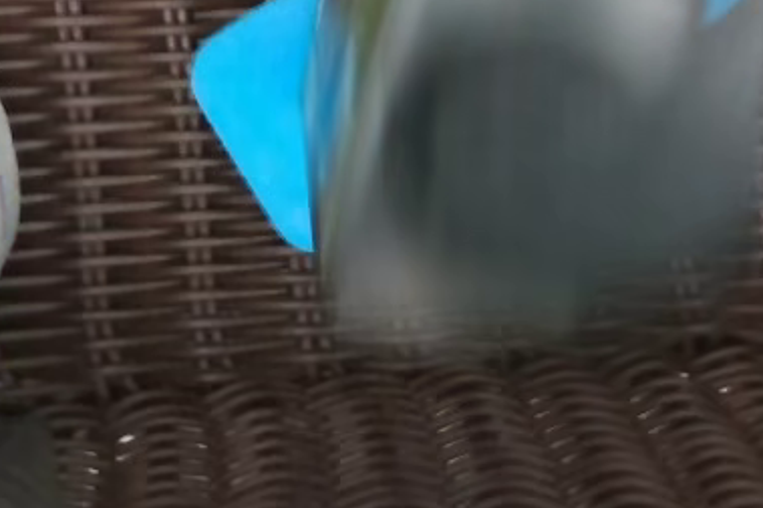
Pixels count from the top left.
would 0.3 metres of forward travel leave the gripper short of the blue block located at (252,115)
True or false? -> false
Left or right of the claw is the blue block located at (252,115)? -> Left, judging by the image.
